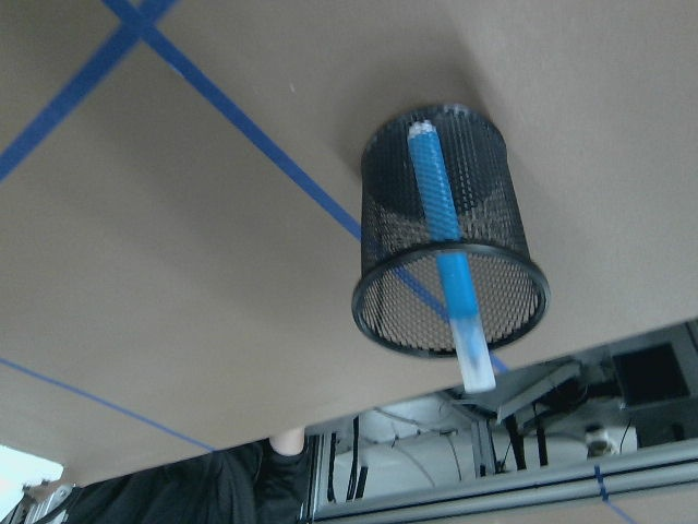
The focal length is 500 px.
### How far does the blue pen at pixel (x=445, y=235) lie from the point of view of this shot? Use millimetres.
218 millimetres

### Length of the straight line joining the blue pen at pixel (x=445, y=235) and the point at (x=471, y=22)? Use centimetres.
9.6 centimetres

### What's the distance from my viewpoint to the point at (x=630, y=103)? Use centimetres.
24.7 centimetres

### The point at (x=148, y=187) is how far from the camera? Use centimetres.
30.3 centimetres

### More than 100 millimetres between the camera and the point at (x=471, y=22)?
yes

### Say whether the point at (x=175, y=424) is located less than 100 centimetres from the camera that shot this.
yes

